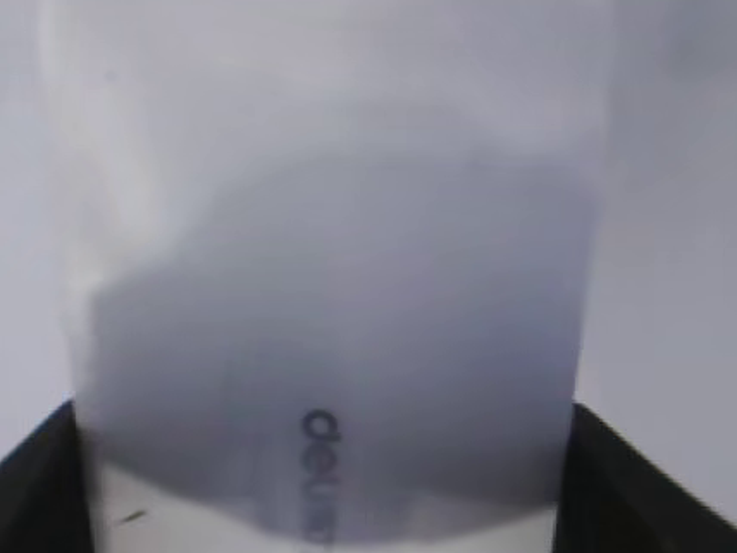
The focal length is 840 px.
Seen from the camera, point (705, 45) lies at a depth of thirteen inches.
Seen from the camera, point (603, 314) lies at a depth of thirteen inches.
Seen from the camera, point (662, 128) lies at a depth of thirteen inches.
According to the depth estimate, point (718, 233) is thirteen inches from the camera.
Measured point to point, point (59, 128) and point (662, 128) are nine inches apart.
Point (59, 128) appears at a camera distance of eleven inches.
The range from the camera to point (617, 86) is thirteen inches.
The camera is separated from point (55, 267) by eleven inches.
